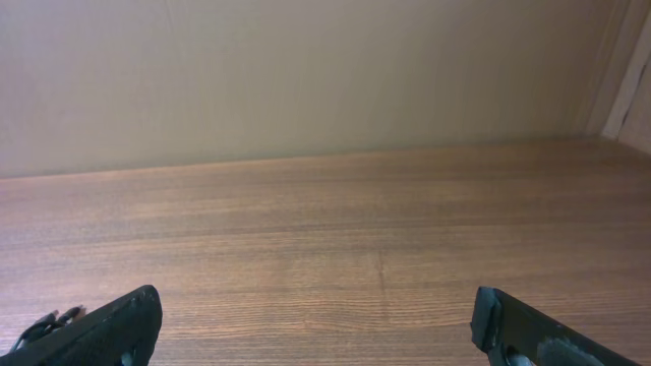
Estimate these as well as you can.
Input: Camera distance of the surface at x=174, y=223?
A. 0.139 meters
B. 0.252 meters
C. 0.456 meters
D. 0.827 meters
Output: C
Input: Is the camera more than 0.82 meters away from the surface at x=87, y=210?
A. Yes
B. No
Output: B
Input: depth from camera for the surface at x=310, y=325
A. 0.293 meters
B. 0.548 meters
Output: A
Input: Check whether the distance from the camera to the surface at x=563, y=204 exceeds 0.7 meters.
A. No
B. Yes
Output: A
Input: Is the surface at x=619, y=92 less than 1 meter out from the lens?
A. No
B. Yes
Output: B
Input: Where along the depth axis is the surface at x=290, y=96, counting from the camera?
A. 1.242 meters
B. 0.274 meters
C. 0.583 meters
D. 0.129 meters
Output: C
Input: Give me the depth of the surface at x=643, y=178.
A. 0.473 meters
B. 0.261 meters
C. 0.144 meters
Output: A
